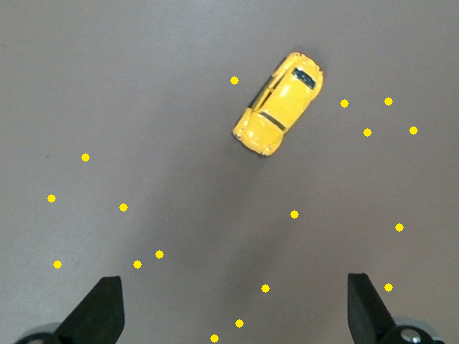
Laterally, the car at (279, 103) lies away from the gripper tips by 2.9 centimeters right.
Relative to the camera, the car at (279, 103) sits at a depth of 36.4 centimeters.
